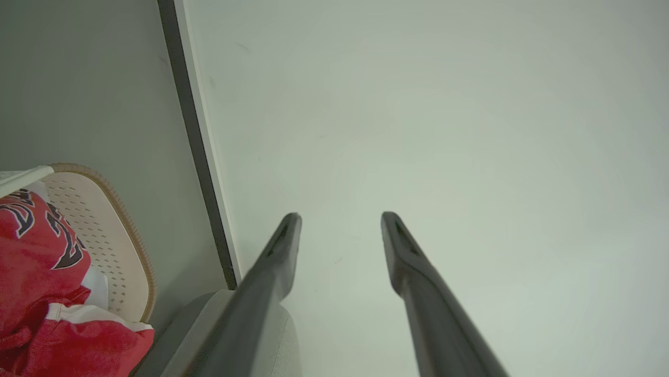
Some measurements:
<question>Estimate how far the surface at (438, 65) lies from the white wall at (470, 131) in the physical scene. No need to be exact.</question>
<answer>Looks like 18 centimeters.</answer>
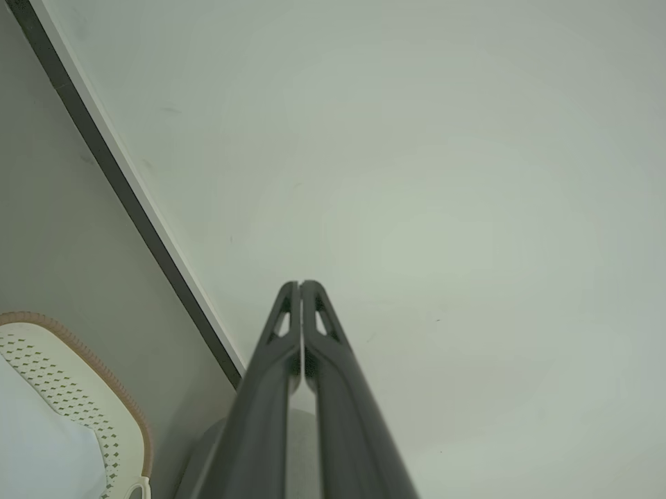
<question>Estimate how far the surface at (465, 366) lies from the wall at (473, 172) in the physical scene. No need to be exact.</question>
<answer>Looks like 51 centimeters.</answer>
